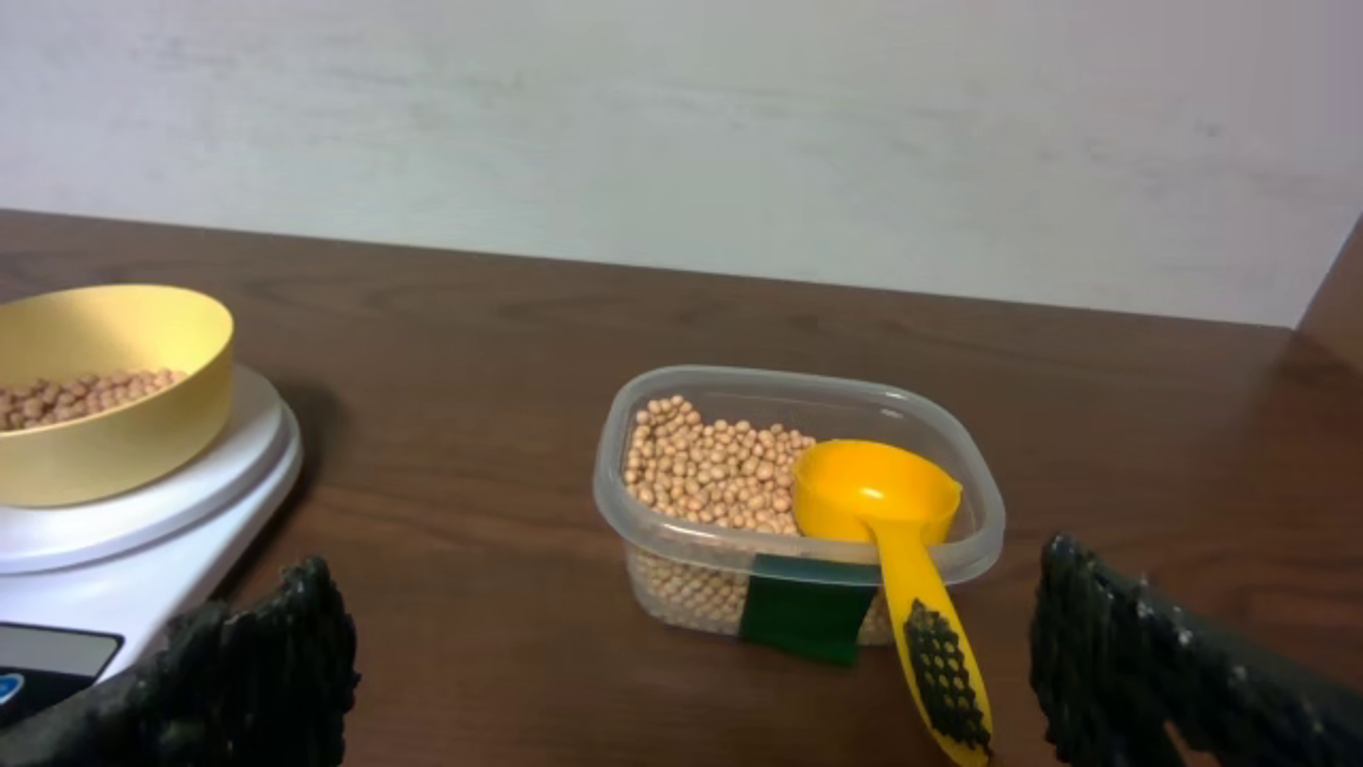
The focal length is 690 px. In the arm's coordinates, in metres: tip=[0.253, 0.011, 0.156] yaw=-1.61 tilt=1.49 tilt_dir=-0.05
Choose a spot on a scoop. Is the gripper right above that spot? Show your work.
Scoop: at (878, 495)
Going straight down, the gripper lands: below the picture
Error right in the picture: about 0.093 m
Error up in the picture: about 0.165 m
Picture right, in the arm's axes = (cos(yaw), sin(yaw)) = (cos(-1.61), sin(-1.61)) = (-0.039, -0.999)
Picture up, in the arm's axes = (-sin(yaw), cos(yaw)) = (0.999, -0.039)
Move = error right * picture right + error up * picture up = 0.093 * (-0.039, -0.999) + 0.165 * (0.999, -0.039) = (0.161, -0.099) m
Goal = tip + move = (0.253, 0.011) + (0.161, -0.099) = (0.414, -0.088) m
Distance to move = sqrt(0.161^2 + (-0.099)^2) = 0.189 m
Lined up (within 0.02 m)? 0.189 >= 0.02, so no
